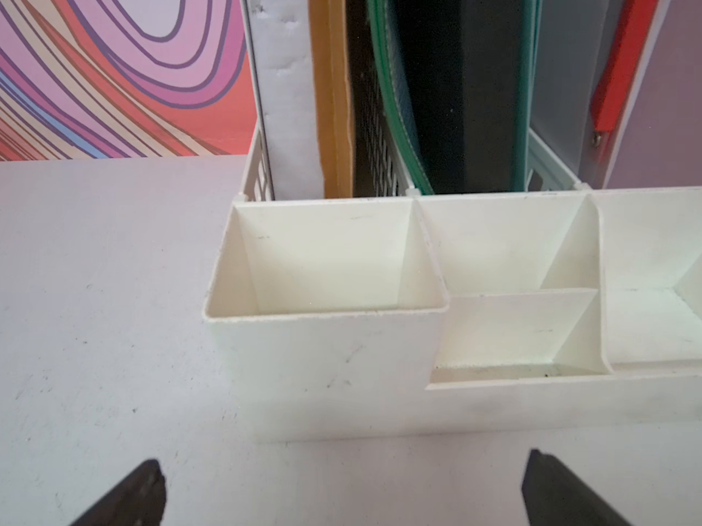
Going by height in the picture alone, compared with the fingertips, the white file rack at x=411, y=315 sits higher.
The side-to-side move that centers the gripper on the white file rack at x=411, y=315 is 2.2cm to the right.
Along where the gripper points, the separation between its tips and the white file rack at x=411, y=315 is 4.8cm.
